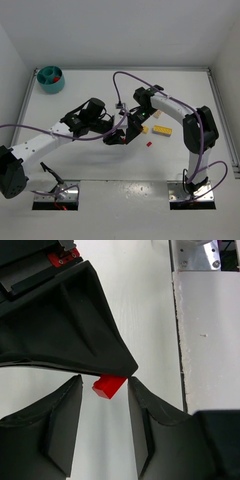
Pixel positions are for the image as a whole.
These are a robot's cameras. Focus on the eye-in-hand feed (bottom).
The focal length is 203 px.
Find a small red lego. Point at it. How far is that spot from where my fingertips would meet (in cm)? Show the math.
Where the fingertips would meet: pixel (103, 381), depth ≈ 14.9 cm
Small red lego: pixel (109, 386), depth ≈ 14.2 cm
Ahead = object depth - fingertip depth = 14.2 - 14.9 = -0.7 cm
Right of the fingertips ≈ 0.4 cm
Down from the fingertips ≈ 0.2 cm
Distance = √(ahead² + right² + down²) = √((-0.7)² + 0.4² + 0.2²) = 0.8 cm
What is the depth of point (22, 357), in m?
0.097
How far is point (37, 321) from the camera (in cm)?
10.8
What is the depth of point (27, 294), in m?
0.095
